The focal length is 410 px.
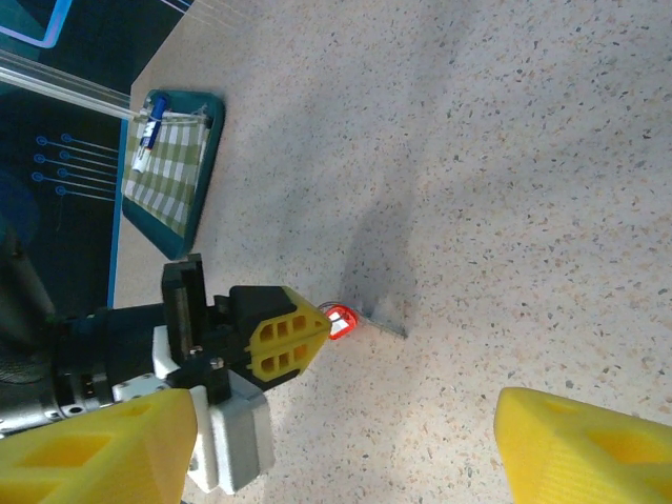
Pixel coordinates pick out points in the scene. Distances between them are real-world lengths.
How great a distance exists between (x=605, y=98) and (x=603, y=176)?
0.040 metres

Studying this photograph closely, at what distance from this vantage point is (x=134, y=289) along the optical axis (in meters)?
0.683

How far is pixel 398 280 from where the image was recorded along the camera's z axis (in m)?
0.283

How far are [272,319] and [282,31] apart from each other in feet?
1.100

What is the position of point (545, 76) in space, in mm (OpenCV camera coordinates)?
(116, -97, 226)

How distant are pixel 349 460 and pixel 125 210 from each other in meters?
0.615

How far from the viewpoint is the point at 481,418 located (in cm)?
22.7

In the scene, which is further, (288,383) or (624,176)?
(288,383)

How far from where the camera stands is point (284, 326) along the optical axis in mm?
251

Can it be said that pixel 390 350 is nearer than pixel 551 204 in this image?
No

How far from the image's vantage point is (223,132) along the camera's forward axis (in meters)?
0.508

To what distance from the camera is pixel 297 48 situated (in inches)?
16.16

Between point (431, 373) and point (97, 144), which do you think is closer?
point (431, 373)

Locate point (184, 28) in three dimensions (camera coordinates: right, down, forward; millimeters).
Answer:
(-243, -358, 659)

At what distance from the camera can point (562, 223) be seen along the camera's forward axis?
0.690 feet

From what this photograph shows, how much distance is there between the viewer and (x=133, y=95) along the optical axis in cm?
83.4

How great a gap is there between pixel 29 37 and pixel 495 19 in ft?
2.684
